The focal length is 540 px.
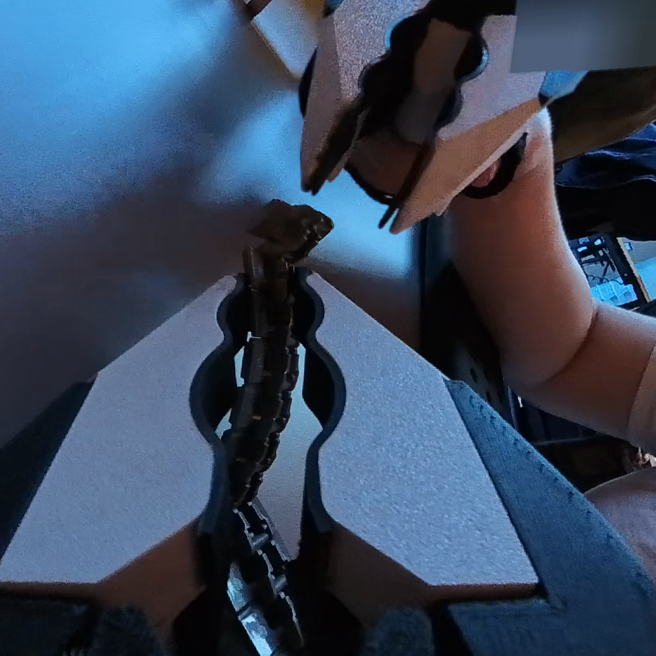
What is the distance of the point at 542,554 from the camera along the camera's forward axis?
2.76 inches

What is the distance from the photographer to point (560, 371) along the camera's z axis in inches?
16.38

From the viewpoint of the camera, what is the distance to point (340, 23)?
0.17m

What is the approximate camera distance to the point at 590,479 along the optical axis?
1762 mm

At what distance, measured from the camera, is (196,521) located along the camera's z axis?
0.229 ft

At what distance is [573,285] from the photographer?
1.277 feet

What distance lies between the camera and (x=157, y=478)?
0.08m

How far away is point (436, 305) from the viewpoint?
37.2 centimetres

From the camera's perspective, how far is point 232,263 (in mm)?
209

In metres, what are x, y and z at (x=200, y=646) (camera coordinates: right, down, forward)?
(-0.032, 0.078, 0.130)

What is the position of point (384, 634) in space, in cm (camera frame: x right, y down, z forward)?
(0.6, 3.3, 5.9)

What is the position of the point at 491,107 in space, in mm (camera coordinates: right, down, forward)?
(46, -63, 160)
